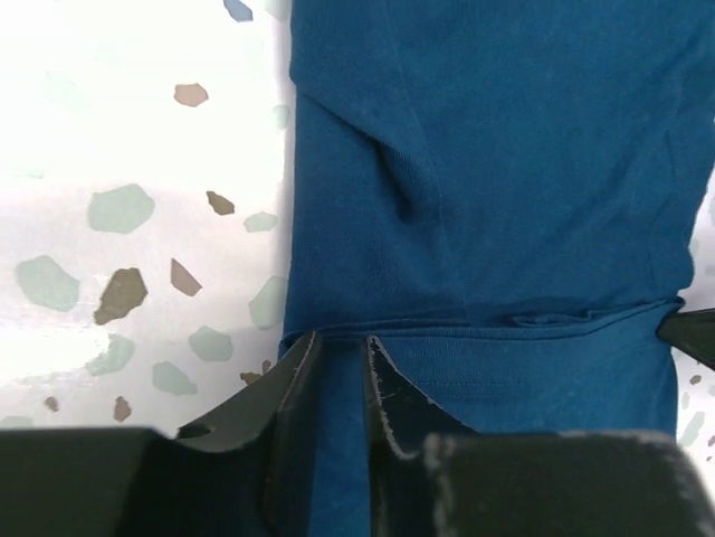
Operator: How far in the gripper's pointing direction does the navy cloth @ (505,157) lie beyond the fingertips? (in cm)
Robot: 8 cm ahead.
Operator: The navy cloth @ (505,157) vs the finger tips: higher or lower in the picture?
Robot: In the picture, the navy cloth @ (505,157) appears higher than the finger tips.
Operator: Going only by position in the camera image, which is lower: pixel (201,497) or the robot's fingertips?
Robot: Pixel (201,497) is lower in the camera image.
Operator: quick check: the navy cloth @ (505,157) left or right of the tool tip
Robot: It's right for the navy cloth @ (505,157).
